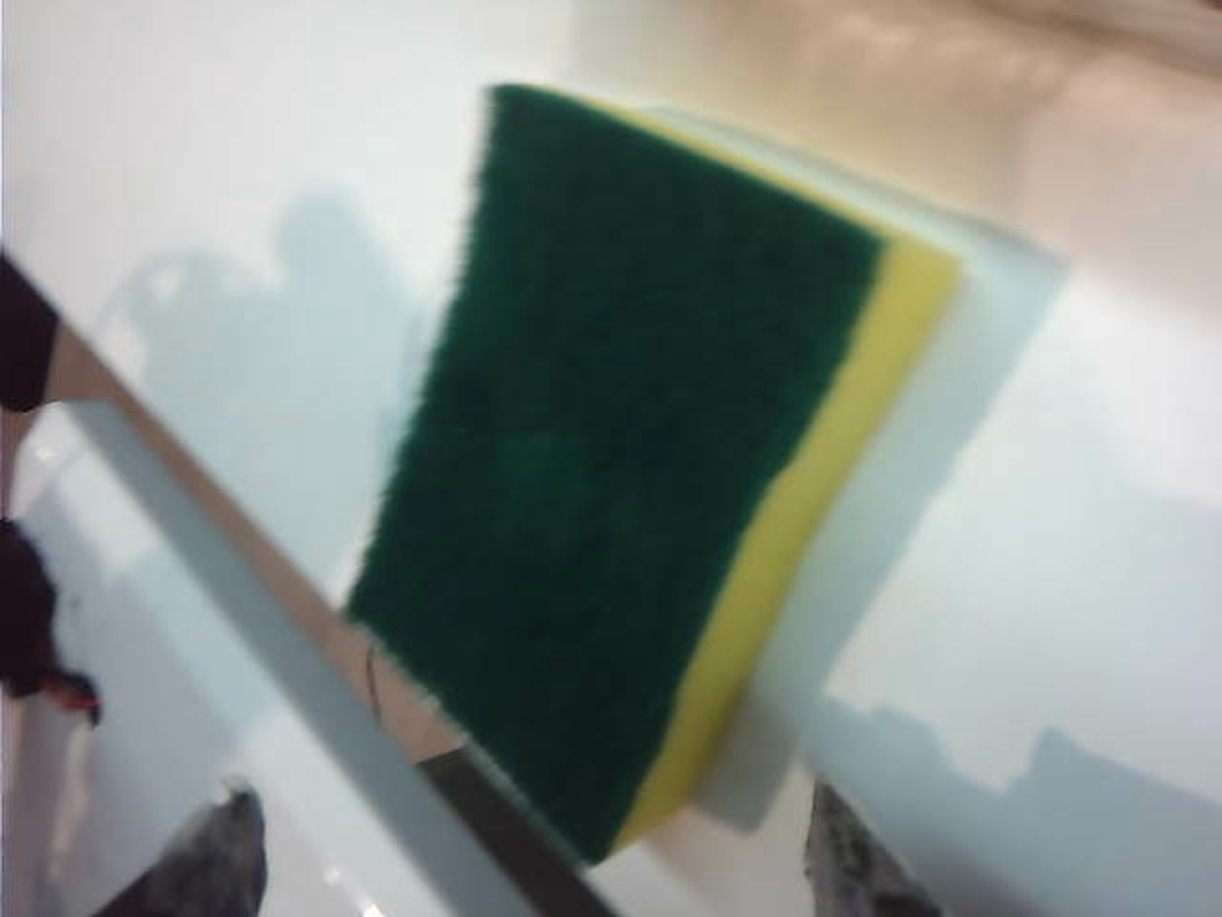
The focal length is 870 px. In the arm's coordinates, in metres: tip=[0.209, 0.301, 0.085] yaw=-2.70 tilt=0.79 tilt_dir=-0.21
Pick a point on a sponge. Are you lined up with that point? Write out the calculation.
Sponge: pixel (631, 537)
Where the gripper would land if lowered straight down: (745, 687)
Offset right in the picture ~ -0.012 m
Offset up in the picture ~ 0.022 m
Picture right, in the arm's axes = (cos(yaw), sin(yaw)) = (cos(-2.70), sin(-2.70)) = (-0.904, -0.427)
Picture up, in the arm's axes = (-sin(yaw), cos(yaw)) = (0.427, -0.904)
Move = offset right * picture right + offset up * picture up = -0.012 * (-0.904, -0.427) + 0.022 * (0.427, -0.904) = (0.020, -0.015) m
Target = tip + move = (0.209, 0.301) + (0.020, -0.015) = (0.229, 0.286) m
Length of the move = sqrt(0.020**2 + (-0.015)**2) = 0.025 m
Lined up (within 0.02 m)? 0.025 >= 0.02, so no
